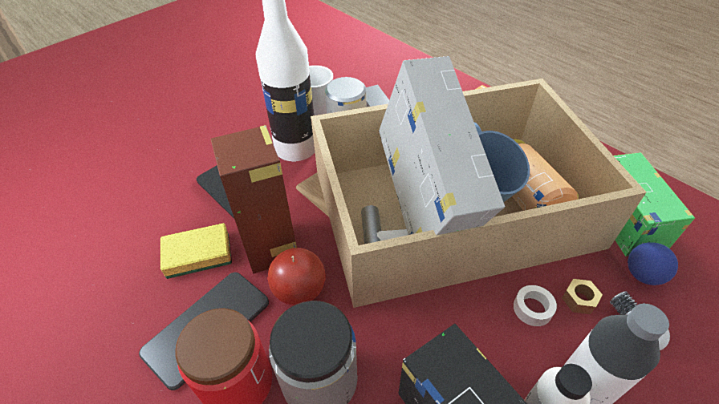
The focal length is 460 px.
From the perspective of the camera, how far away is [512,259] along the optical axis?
615mm

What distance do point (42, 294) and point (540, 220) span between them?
0.665 m

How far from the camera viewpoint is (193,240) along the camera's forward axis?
0.651 metres

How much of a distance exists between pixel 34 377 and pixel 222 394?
0.271m

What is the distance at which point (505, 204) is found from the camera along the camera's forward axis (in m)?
0.718

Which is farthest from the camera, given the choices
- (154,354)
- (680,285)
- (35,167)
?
(35,167)

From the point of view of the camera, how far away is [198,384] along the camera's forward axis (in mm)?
447

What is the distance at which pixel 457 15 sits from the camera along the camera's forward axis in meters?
2.400

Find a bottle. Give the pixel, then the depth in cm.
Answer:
(562,386), 43.6 cm

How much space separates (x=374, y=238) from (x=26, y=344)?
463 mm

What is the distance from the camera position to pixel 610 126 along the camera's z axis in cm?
178.7

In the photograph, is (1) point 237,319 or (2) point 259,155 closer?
(1) point 237,319

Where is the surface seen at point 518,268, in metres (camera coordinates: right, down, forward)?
(0.222, 0.092, 0.639)

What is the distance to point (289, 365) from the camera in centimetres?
43.7

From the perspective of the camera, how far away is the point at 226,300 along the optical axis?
1.990 feet

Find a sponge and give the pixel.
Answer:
(195, 251)

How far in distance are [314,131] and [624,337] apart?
1.525ft

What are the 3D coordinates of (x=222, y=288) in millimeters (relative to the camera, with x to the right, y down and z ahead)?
(-185, 116, 619)

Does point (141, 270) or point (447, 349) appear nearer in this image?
point (447, 349)
